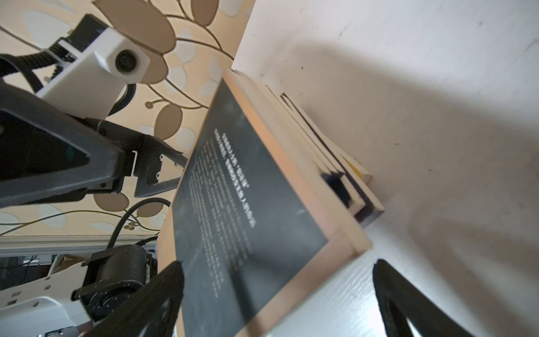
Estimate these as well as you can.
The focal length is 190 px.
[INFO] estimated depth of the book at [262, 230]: 8.9 centimetres.
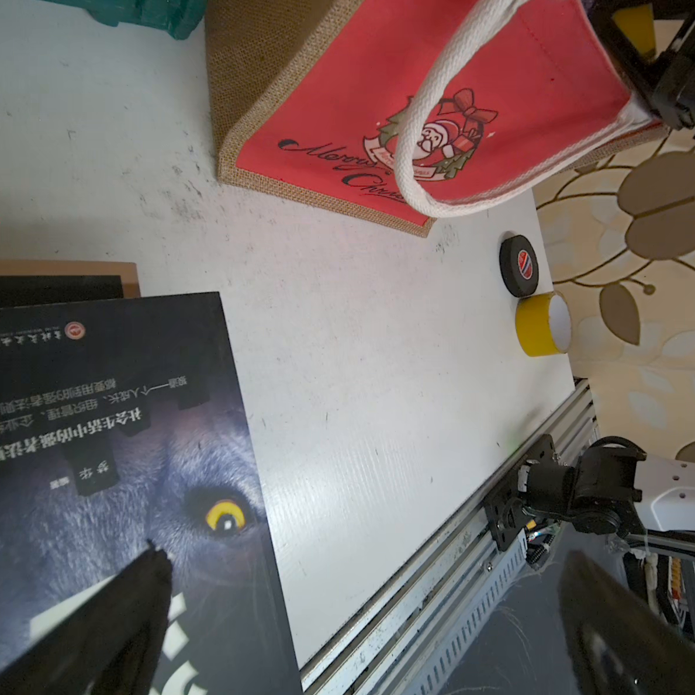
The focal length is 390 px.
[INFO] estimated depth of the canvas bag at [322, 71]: 22.2 centimetres.
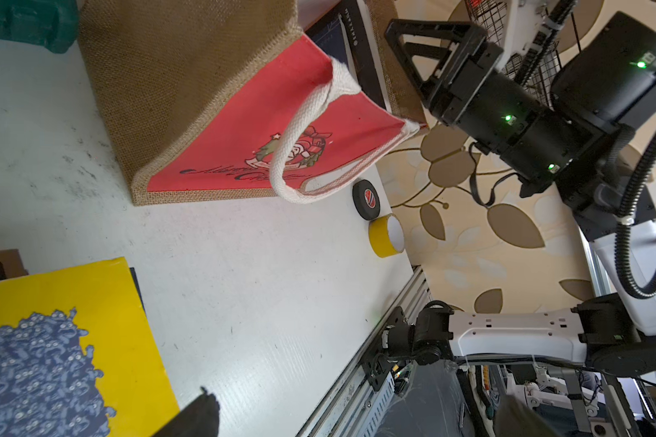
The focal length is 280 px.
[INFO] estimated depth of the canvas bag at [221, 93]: 18.8 centimetres.
